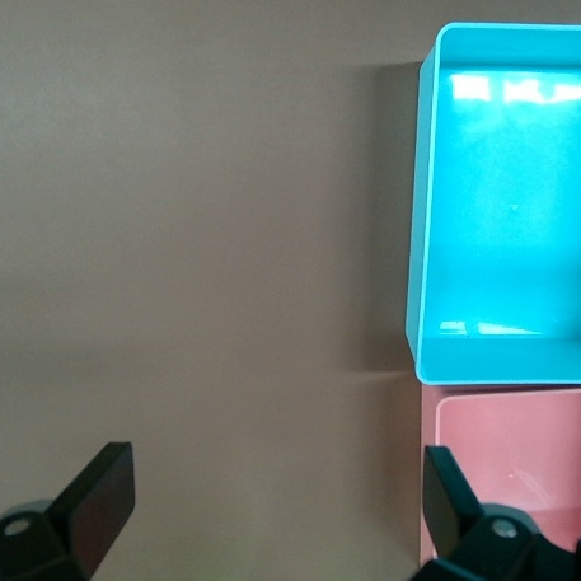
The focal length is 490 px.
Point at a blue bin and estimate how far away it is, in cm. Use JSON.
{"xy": [562, 132], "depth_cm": 51.7}
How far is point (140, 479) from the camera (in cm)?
59.0
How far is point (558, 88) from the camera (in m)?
0.507
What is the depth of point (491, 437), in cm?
59.2
